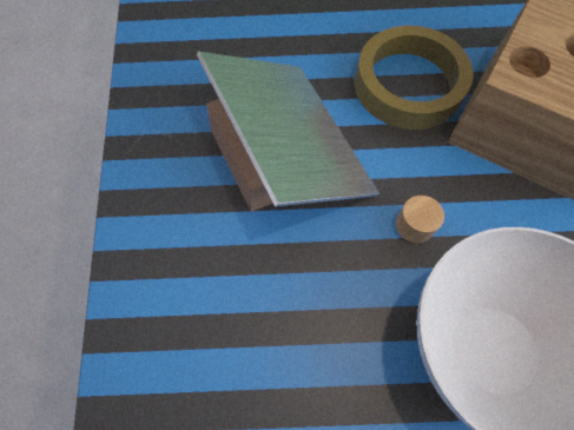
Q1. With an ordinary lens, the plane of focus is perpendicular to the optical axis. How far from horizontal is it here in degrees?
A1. 25

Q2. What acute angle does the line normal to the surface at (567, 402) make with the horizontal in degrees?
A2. 45

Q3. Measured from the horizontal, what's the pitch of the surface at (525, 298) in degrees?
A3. 42

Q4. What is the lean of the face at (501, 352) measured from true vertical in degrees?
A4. 90

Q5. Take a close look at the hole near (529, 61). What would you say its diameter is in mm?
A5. 30

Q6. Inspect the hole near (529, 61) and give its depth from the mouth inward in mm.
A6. 18

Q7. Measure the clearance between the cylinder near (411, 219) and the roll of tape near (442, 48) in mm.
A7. 79

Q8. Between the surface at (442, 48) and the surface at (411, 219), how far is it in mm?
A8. 181

